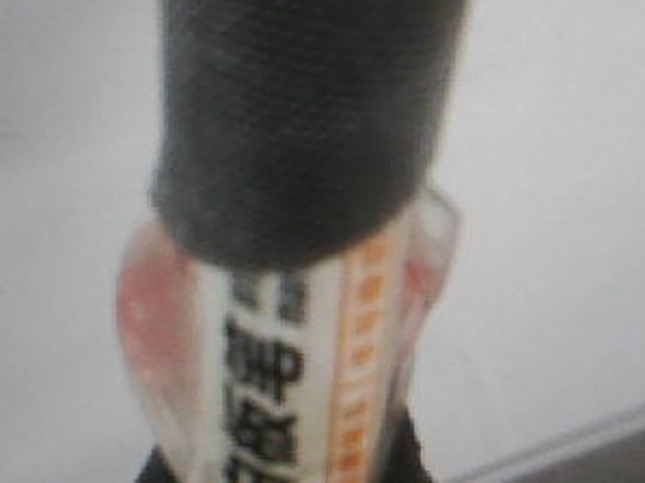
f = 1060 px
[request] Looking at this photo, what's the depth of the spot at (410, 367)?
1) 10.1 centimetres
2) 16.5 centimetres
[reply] 1)
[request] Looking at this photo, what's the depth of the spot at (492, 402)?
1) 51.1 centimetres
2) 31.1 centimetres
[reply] 2)
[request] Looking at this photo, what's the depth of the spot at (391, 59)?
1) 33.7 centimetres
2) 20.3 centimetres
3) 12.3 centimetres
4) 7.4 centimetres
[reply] 4)
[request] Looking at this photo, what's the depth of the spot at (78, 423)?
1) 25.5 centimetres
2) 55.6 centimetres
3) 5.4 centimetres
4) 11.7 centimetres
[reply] 1)
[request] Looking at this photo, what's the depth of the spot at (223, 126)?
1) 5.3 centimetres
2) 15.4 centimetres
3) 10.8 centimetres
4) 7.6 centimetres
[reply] 4)
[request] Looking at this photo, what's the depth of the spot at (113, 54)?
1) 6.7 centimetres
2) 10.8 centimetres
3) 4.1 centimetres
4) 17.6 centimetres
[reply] 4)
